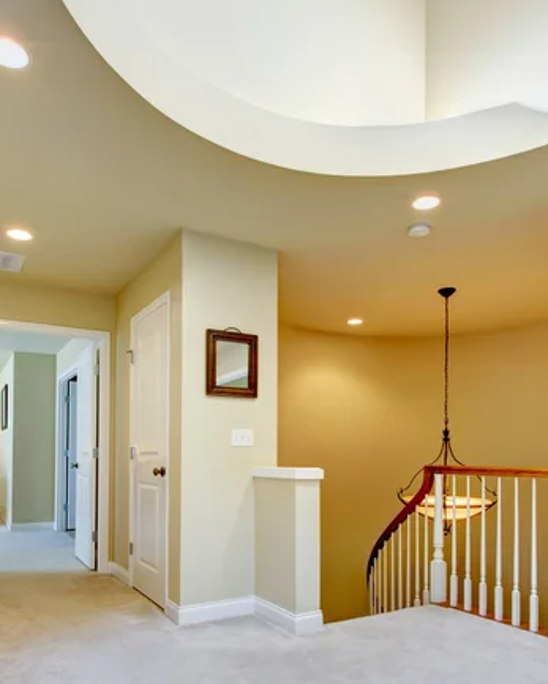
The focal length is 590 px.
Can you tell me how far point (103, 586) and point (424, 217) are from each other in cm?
348

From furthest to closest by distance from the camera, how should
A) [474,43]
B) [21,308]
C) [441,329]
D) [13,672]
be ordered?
[441,329], [21,308], [474,43], [13,672]

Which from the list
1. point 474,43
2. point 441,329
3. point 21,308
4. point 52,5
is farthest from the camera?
point 441,329

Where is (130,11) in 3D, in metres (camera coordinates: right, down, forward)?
(-0.59, -1.35, 2.41)

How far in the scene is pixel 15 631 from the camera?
11.0 feet

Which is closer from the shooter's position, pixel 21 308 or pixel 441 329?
pixel 21 308

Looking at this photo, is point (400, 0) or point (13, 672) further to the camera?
point (400, 0)

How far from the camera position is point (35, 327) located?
4806 millimetres

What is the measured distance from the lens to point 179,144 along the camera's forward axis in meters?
2.64

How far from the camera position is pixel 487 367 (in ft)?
22.7

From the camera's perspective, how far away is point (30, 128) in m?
2.51

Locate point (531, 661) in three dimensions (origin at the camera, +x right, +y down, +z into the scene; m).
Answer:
(1.29, 1.61, 2.98)

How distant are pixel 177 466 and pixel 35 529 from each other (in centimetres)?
492

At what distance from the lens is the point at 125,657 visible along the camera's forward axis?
2920mm

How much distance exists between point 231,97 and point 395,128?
833 millimetres

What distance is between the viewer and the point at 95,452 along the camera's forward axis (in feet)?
16.5

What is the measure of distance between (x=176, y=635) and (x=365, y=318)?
154 inches

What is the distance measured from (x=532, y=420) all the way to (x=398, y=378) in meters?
1.66

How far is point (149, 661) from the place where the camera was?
2.88 m

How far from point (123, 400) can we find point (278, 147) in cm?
267

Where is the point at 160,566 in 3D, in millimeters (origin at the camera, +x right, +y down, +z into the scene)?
(-740, 1459, 3793)

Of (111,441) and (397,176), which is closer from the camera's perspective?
(397,176)

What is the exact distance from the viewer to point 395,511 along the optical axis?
731 centimetres
